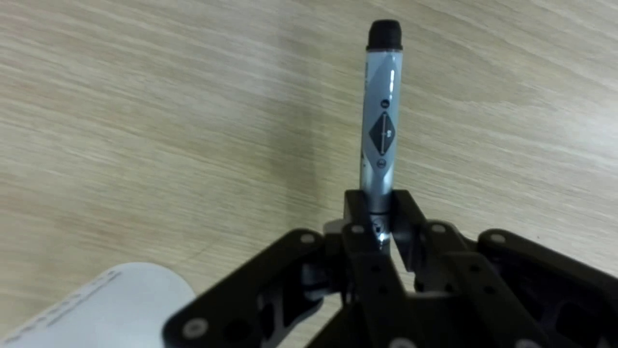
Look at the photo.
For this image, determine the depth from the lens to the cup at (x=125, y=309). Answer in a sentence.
It's roughly 0.146 metres from the lens.
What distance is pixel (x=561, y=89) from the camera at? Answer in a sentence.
The depth is 0.203 metres.
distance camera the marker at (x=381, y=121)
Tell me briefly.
Roughly 0.153 metres from the viewpoint.
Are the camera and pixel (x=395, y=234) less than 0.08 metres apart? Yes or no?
No.
